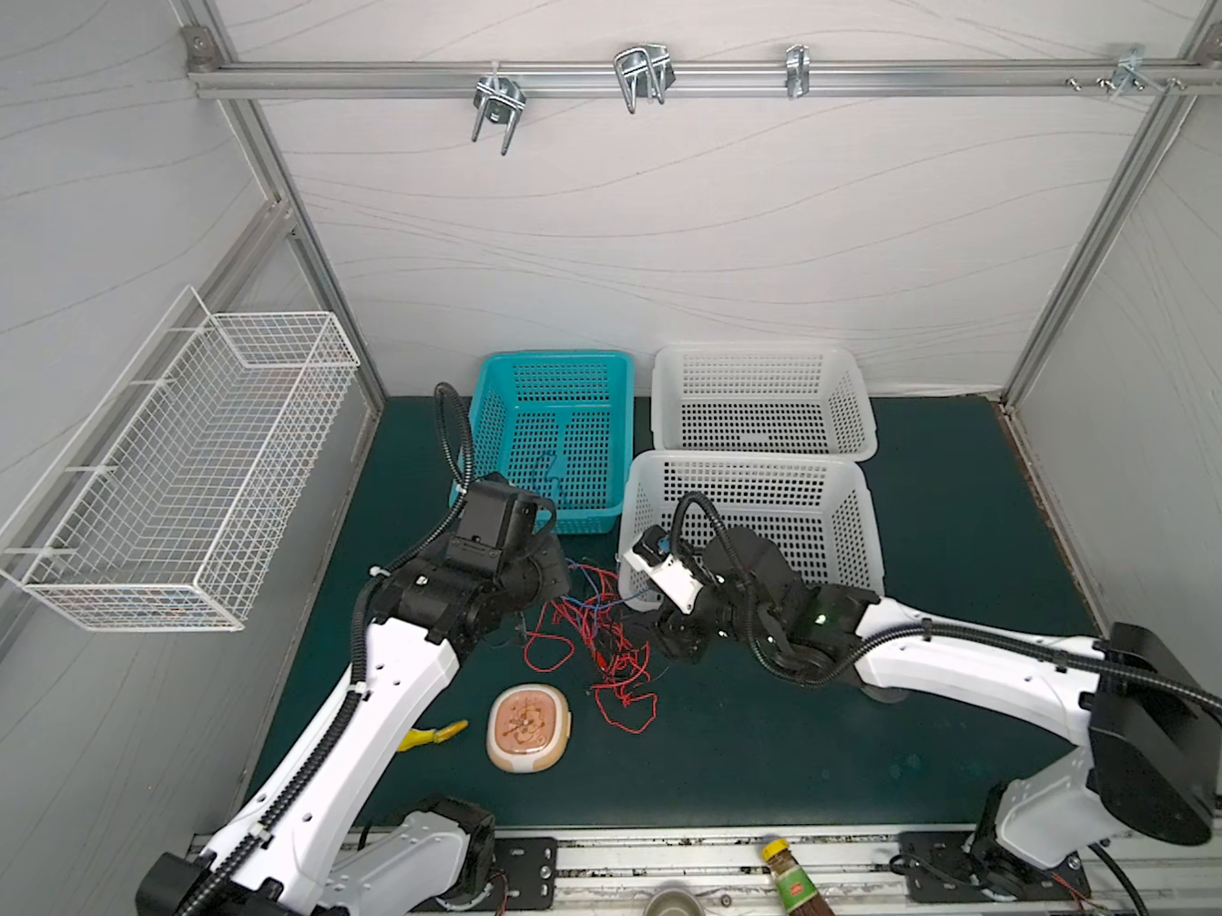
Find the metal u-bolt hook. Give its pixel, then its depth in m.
(500, 97), 0.833 m
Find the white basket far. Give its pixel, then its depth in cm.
(801, 401), 123.3 cm
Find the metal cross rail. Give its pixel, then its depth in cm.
(205, 79), 78.9 cm
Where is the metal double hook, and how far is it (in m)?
(646, 71), 0.787 m
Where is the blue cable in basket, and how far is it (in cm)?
(569, 469), 113.4 cm
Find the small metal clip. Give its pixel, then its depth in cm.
(798, 77), 80.0 cm
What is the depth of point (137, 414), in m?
0.664
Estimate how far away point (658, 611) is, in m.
0.698
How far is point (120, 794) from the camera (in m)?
0.677
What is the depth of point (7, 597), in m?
0.535
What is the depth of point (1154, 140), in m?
0.891
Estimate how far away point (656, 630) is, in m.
0.693
